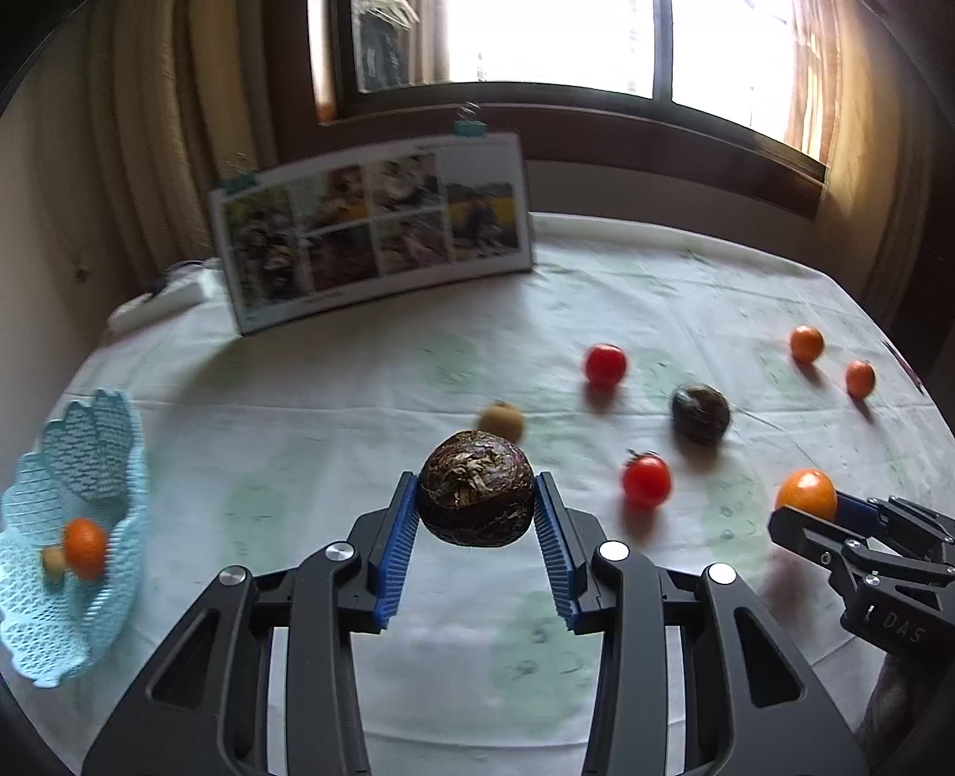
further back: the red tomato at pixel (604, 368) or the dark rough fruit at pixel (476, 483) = red tomato
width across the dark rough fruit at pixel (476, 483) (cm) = 3.5
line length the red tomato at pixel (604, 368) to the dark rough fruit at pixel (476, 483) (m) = 0.143
